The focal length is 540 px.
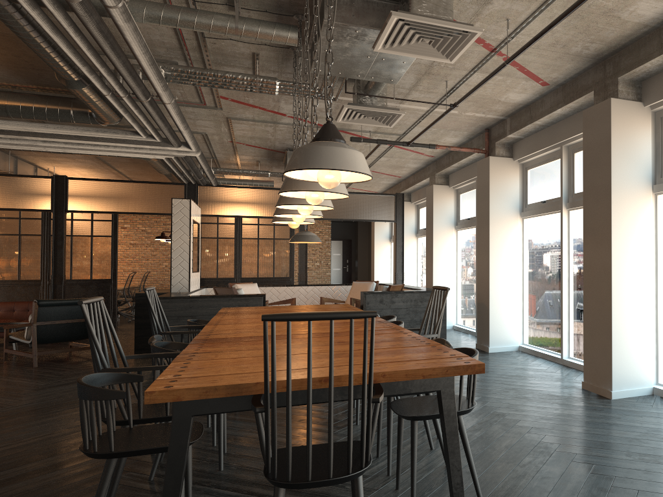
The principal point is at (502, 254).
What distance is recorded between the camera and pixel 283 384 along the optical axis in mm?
1844

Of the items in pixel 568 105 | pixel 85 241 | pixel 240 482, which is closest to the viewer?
pixel 240 482

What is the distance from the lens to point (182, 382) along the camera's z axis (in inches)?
71.1

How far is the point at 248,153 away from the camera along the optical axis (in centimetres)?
919

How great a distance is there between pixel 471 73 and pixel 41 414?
184 inches

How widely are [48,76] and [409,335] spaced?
521 centimetres

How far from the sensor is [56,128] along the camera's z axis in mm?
6078

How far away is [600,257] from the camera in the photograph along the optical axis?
4915 mm

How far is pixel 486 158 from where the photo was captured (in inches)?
293

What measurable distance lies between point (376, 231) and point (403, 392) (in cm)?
1319

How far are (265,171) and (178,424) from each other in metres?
8.89

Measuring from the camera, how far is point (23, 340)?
6577mm

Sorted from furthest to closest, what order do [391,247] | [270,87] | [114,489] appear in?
[391,247]
[270,87]
[114,489]

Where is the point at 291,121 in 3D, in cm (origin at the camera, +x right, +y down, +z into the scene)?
(-281, -176, 714)

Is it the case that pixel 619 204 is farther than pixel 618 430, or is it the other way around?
pixel 619 204

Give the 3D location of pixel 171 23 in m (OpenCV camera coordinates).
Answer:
(-2.27, -1.58, 3.69)

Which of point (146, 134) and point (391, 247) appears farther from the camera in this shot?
point (391, 247)

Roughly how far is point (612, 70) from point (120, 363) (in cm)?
661

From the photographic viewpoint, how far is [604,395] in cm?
482

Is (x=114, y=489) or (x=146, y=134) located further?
(x=146, y=134)

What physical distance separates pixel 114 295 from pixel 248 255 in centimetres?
248

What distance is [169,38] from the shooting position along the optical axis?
14.9 feet

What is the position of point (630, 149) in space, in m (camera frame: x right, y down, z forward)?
(1.16, -0.94, 4.87)
